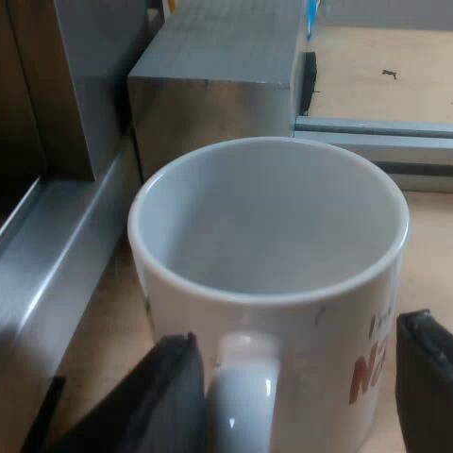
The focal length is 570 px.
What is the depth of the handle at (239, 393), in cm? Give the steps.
Real size ≈ 1.6 cm
Opposite edges: (209, 390), (276, 397)
Size in the image = √((276 − 209)² + (397 − 390)²) = 67 px
Distance from the camera = focal length × real size / size in the image = 570 × 1.6 / 67 = 13.6 cm
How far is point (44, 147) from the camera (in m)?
0.24
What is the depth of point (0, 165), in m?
0.25
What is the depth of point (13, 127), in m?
0.24
